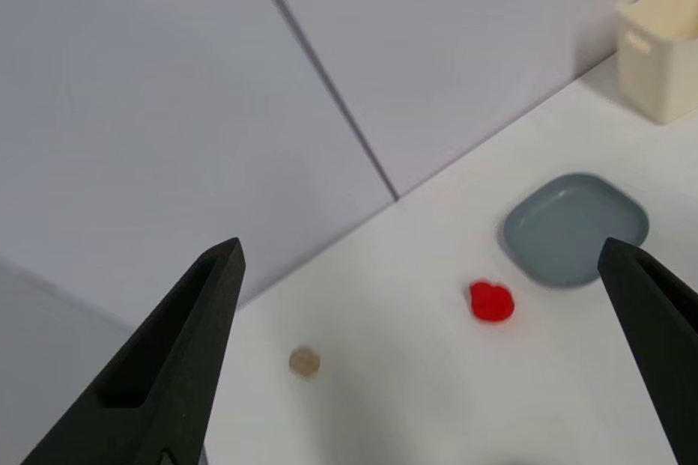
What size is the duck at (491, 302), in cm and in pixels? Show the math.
Actual size ≈ 5.1 cm
Edge pixels: (468, 302), (514, 302)
Size in pixels = 514 - 468 = 46 px
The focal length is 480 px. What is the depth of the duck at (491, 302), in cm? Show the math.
Depth = focal length × actual size / size in pixels = 480 × 5.1 / 46 = 53.2 cm
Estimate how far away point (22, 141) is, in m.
0.452
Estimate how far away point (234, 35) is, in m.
0.460
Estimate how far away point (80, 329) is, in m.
0.554
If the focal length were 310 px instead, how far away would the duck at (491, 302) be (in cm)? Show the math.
Depth = focal length × actual size / size in pixels = 310 × 5.1 / 46 = 34.4 cm
